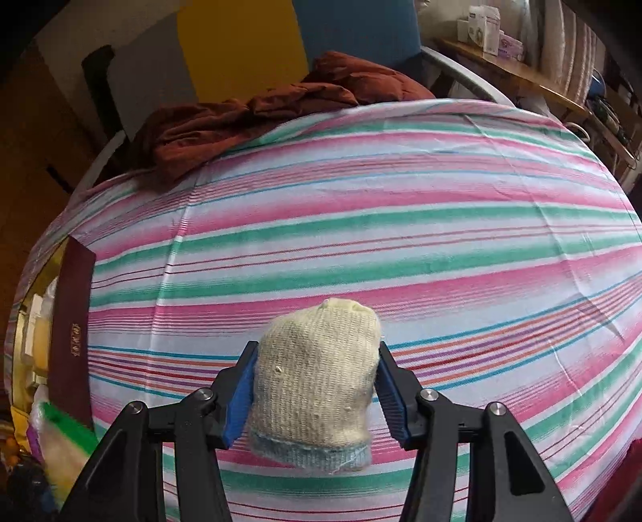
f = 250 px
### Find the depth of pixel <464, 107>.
Close to 227 mm.

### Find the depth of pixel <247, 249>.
Close to 188 mm.

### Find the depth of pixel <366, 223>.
Close to 183 mm.

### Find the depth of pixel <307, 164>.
Close to 223 mm.

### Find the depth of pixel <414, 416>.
Close to 66 mm.

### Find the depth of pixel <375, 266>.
Close to 166 mm.

